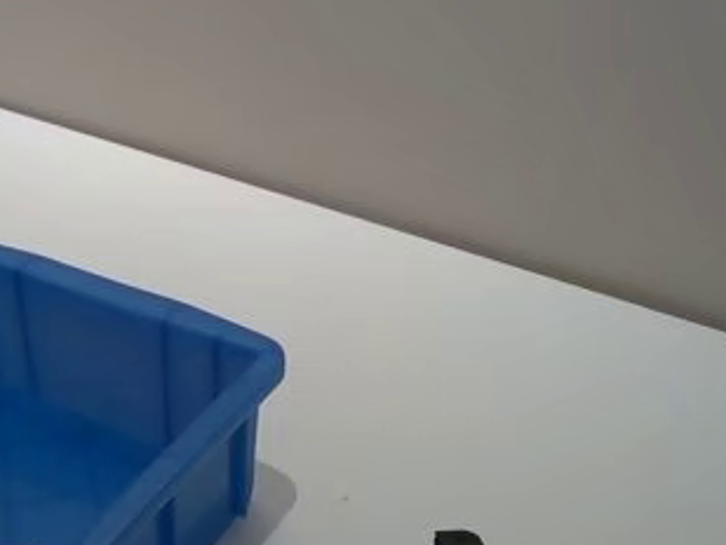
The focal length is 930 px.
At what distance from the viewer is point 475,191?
21.42 inches

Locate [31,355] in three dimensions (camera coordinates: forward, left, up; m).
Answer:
(0.388, 0.145, -0.036)

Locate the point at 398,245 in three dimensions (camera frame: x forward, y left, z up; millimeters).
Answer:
(548, -18, 15)

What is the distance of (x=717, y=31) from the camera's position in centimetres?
45.2

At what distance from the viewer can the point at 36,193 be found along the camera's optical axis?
0.570 meters

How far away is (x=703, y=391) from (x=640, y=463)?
67 mm

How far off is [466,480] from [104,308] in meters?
0.166

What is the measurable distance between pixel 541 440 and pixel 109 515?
0.723ft

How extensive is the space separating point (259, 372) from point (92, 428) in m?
0.105

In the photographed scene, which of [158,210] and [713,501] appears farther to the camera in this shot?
[158,210]

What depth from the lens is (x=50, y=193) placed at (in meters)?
0.572

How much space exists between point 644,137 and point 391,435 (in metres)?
0.200

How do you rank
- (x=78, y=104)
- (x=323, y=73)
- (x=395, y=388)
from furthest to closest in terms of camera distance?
(x=78, y=104), (x=323, y=73), (x=395, y=388)

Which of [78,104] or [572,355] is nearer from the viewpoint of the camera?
[572,355]

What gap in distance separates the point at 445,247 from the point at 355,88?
10.6 centimetres

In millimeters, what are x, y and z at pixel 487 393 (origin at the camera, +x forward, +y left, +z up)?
(445, -57, -57)

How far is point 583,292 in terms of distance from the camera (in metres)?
0.522

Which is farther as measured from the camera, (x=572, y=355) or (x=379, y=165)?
(x=379, y=165)

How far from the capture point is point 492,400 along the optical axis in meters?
0.440

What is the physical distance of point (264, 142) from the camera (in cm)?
59.3

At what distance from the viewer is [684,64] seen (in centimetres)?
46.5

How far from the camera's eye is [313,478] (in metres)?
0.384

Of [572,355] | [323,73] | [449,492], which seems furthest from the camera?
[323,73]
